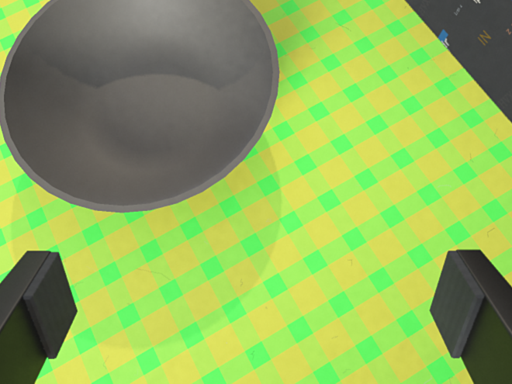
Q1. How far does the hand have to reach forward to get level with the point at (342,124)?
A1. 0.121 m.

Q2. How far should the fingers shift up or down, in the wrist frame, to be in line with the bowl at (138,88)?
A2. 0.004 m up.

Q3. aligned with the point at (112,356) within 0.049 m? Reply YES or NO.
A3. NO.

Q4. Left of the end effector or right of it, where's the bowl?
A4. Left.

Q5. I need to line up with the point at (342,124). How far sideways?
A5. 0.047 m to the right.

